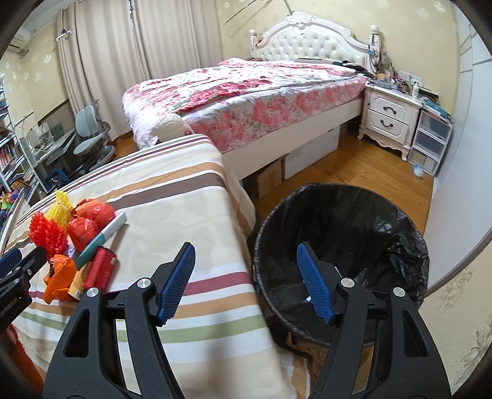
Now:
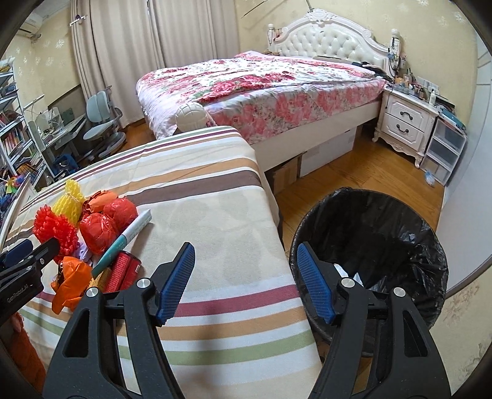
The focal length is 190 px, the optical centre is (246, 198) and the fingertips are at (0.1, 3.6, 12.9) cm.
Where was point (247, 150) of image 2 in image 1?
[214, 155]
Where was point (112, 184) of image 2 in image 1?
[97, 193]
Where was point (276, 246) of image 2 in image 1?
[228, 237]
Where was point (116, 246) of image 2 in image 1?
[95, 242]
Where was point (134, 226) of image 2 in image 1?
[111, 226]
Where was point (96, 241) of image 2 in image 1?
[81, 240]
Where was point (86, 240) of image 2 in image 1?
[73, 240]
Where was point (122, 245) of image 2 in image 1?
[100, 242]
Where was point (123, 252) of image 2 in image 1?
[101, 247]
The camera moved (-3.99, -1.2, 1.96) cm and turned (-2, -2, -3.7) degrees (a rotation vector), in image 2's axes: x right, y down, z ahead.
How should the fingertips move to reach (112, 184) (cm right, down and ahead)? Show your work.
Match in image 1: (97, 193)
Lens distortion: too large to triangulate
Estimated depth ~ 26.0 cm
Right of the camera ~ -22.5 cm
Down from the camera ~ -2.4 cm
Offset = (right, down, depth) - fingertips = (-22.5, -2.4, 26.0) - (0.1, 3.6, 12.9) = (-22.6, -6.0, 13.1) cm
Between the fingers? no
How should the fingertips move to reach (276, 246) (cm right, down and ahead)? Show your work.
Match in image 1: (228, 237)
Lens distortion: small
With the camera's turn undone = (228, 237) rotated by (2, 2, 3.7) degrees = (233, 229)
Shift in x = 233 - 276 = -43 px
Pixels from centre = 233 - 246 = -13 px
Depth = (focal length * move right - pixels from centre * move ahead) / shift = (190 * (-3.99) - (-13) * 1.96) / (-43) = (-758.1 - (-25.48)) / (-43) = -732.62 / (-43) = 17.0 cm
Right of the camera ~ 2.7 cm
Down from the camera ~ 4.5 cm
Offset = (right, down, depth) - fingertips = (2.7, 4.5, 17.0) - (0.1, 3.6, 12.9) = (2.6, 0.9, 4.1) cm
Between the fingers? no
